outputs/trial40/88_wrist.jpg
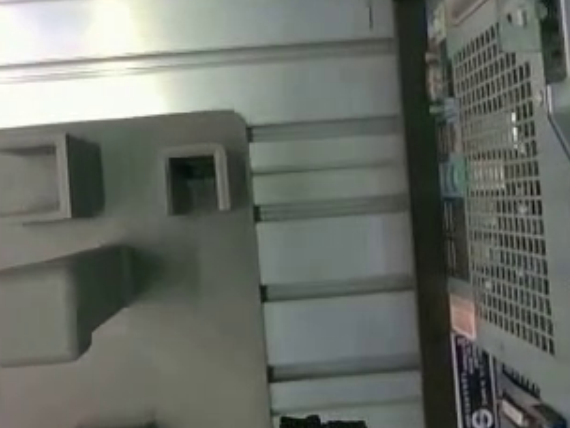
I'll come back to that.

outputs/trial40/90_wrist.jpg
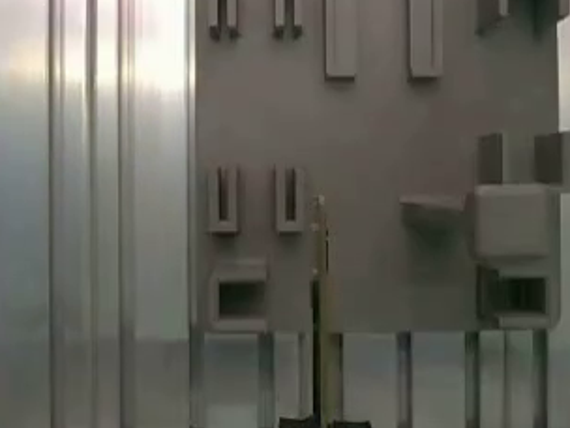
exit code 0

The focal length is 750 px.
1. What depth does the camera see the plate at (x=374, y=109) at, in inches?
16.6
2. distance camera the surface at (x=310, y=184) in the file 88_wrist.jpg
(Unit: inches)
14.6
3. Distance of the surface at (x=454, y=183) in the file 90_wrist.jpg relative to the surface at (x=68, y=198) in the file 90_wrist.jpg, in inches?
8.7
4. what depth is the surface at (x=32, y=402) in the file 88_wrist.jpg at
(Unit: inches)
14.3
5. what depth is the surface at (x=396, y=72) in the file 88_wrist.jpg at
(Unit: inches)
14.6
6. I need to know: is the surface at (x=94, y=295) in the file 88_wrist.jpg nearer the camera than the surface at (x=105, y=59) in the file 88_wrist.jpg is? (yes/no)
Yes.
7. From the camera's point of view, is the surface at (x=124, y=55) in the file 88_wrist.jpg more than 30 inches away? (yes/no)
No.
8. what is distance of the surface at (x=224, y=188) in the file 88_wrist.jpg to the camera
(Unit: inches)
12.8
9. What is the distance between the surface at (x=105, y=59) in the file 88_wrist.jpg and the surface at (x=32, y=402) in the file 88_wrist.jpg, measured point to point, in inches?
6.7
